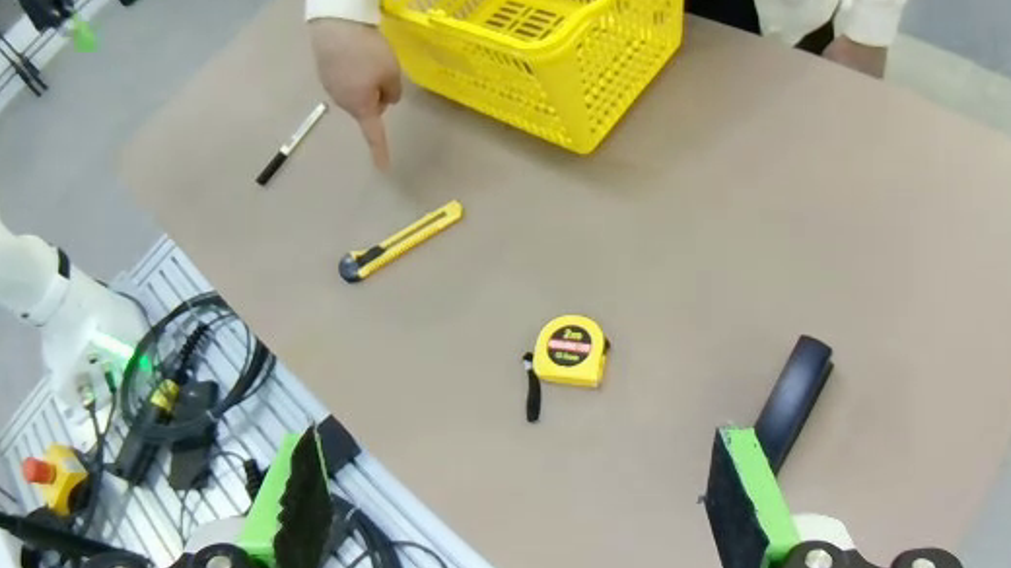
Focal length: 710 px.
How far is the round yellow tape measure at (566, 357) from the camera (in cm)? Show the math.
Physical span: about 7.4 cm
Edge pixels: (529, 378), (604, 337)
Apparent span = sqrt((604 - 529)^2 + (378 - 337)^2) = 85 px
Depth = focal length * physical span / apparent span = 710 * 7.4 / 85 = 61.8 cm
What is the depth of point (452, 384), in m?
0.624
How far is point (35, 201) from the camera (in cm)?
273.6
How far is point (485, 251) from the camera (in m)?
0.696
